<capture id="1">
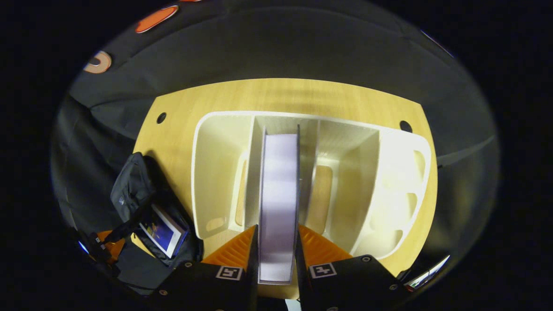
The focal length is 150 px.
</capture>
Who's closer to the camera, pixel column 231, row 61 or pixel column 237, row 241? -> Pixel column 237, row 241.
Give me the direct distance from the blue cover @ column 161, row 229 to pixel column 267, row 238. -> 0.397 m.
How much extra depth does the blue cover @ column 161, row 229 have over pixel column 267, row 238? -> 0.172 m.
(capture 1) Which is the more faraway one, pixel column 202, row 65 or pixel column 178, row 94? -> Pixel column 178, row 94.
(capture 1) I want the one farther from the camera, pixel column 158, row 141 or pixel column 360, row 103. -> Pixel column 158, row 141.
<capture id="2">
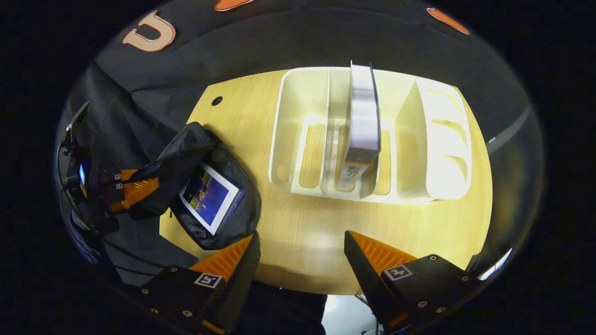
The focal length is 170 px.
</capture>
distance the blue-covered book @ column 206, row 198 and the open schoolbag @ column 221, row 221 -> 0.088 m.
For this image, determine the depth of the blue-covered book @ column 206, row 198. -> 0.401 m.
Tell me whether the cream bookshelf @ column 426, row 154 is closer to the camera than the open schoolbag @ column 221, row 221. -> Yes.
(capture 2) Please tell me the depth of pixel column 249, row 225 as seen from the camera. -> 0.368 m.
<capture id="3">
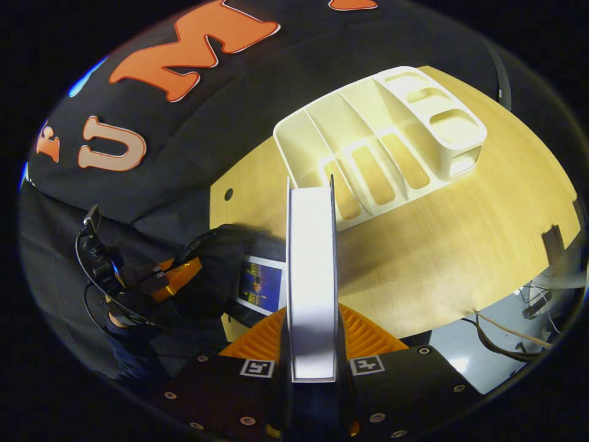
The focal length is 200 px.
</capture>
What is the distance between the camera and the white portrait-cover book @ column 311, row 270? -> 0.120 m.
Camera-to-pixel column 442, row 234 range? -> 0.290 m.
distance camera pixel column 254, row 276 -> 0.504 m.
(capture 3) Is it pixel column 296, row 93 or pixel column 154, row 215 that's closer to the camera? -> Pixel column 296, row 93.
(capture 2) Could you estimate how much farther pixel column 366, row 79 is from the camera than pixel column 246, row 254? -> 0.065 m.
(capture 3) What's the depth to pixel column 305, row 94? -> 0.498 m.
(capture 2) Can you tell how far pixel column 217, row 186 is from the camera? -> 0.398 m.
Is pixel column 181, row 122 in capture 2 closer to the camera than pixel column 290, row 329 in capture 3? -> No.
